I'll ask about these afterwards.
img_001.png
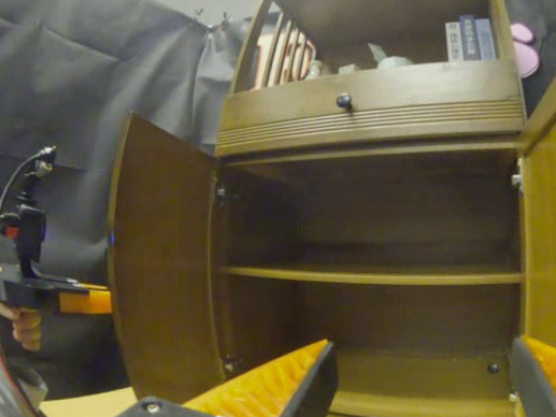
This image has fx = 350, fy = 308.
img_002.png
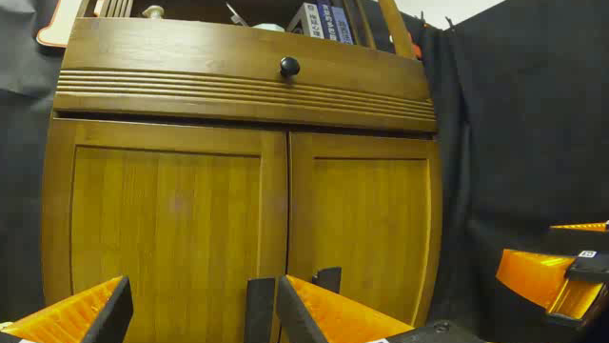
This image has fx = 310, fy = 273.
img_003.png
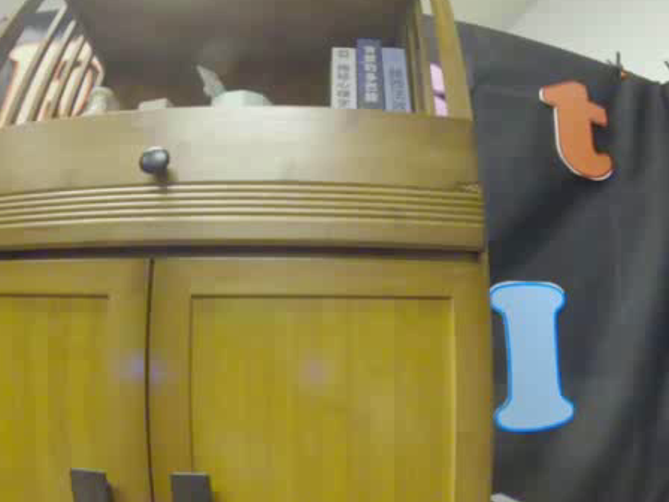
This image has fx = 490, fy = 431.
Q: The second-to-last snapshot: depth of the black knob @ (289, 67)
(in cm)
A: 34.4 cm
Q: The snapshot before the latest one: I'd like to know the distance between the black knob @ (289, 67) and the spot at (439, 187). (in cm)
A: 31.6 cm
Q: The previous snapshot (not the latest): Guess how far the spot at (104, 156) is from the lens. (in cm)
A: 26.1 cm
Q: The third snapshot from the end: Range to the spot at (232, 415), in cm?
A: 9.4 cm
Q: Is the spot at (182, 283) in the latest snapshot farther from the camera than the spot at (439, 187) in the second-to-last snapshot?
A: no
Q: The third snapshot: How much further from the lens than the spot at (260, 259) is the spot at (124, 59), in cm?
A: 46.1 cm
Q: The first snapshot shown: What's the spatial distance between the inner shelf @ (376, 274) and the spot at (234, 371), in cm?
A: 38.1 cm
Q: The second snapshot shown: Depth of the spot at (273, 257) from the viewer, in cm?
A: 33.7 cm
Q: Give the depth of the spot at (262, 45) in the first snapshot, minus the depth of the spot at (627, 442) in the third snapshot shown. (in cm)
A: 22.9 cm
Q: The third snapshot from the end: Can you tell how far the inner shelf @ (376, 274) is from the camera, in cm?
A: 52.7 cm
